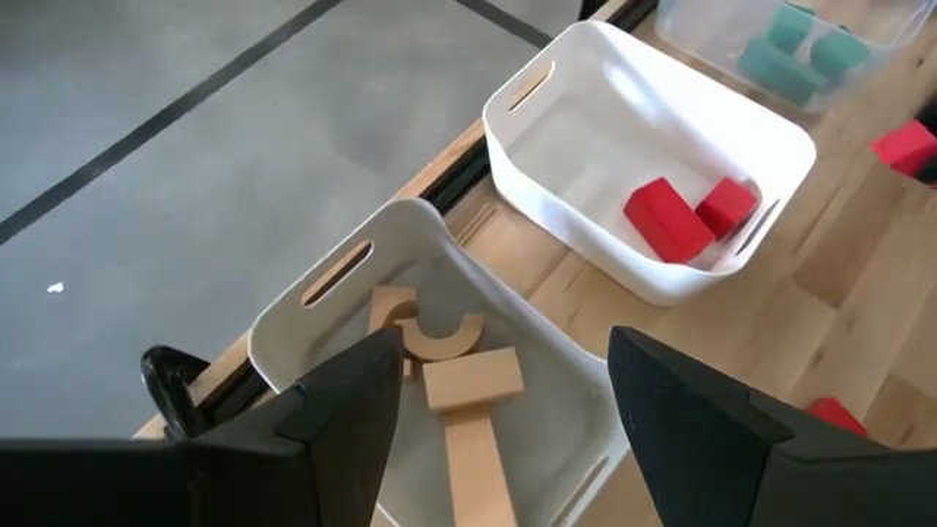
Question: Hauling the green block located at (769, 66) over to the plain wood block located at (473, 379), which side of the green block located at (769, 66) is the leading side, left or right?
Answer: left

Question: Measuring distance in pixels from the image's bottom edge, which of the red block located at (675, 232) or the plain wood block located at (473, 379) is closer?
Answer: the plain wood block

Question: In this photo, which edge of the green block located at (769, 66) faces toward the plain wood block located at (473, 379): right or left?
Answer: left

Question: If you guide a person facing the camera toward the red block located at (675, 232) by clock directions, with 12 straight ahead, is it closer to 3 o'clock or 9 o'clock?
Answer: 9 o'clock

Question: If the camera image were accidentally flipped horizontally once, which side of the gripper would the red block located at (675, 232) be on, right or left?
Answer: left

